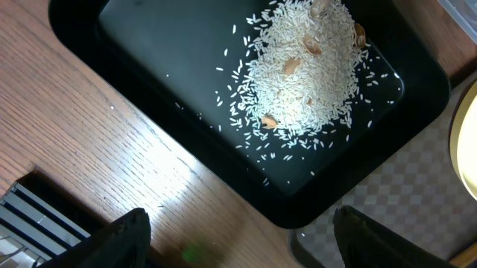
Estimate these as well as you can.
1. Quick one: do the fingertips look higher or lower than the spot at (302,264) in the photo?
Higher.
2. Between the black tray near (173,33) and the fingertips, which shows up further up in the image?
The black tray near (173,33).
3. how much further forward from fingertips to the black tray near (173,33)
155 millimetres.
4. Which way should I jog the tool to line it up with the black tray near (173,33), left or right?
Left.
